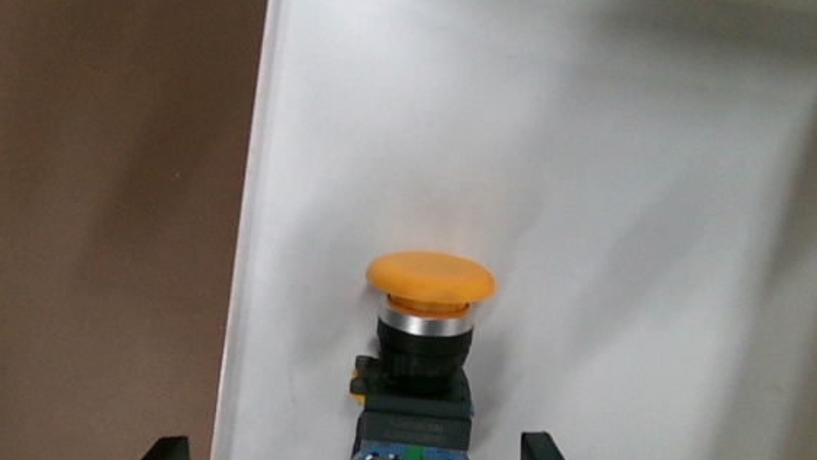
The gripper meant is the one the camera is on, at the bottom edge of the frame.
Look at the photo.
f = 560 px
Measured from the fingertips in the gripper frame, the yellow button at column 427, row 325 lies 21 mm right, 34 mm up and 5 mm forward.
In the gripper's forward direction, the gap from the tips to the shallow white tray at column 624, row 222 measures 27 mm.
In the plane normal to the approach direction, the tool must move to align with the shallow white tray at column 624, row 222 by 87 mm right and 63 mm up.
